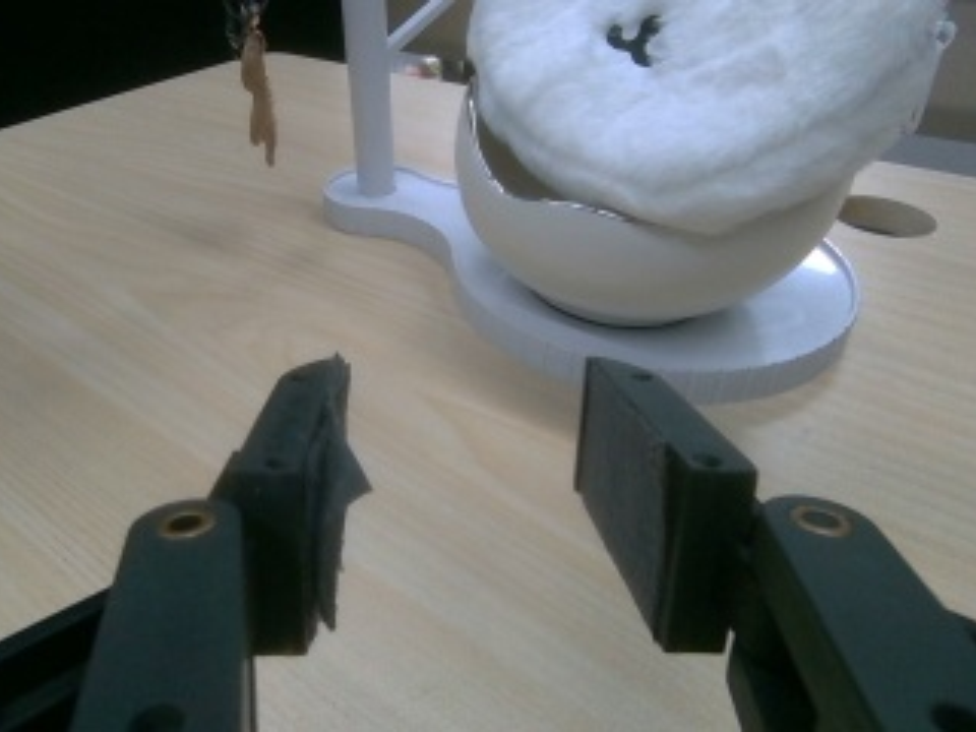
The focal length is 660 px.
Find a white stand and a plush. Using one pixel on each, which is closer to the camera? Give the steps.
White stand: at (754, 349), depth ≈ 23.7 cm
Plush: at (690, 114), depth ≈ 18.0 cm
Comparison: 18.0 < 23.7
Closer to the camera: plush
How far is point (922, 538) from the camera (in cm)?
18.7
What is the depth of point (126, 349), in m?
0.275
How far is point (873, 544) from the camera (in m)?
0.066
